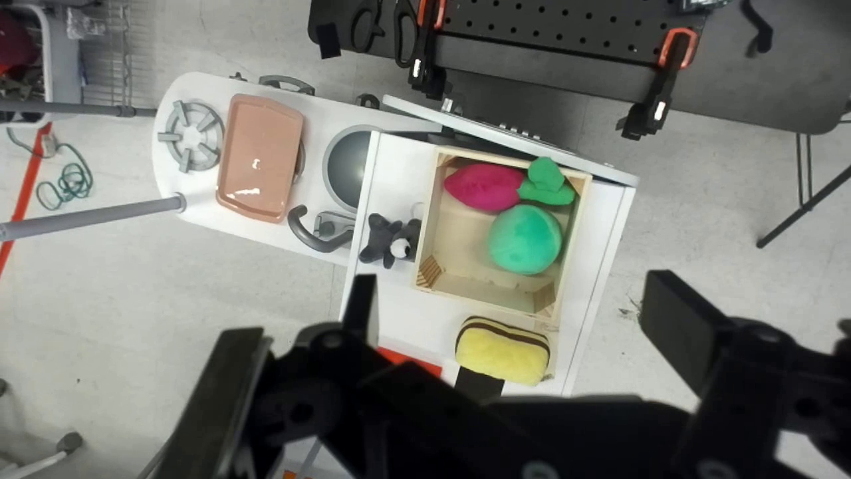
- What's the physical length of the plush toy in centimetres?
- 9.0 cm
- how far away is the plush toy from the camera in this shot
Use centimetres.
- 45.7 cm
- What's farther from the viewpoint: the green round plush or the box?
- the box
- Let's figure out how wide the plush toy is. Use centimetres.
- 5.4 cm
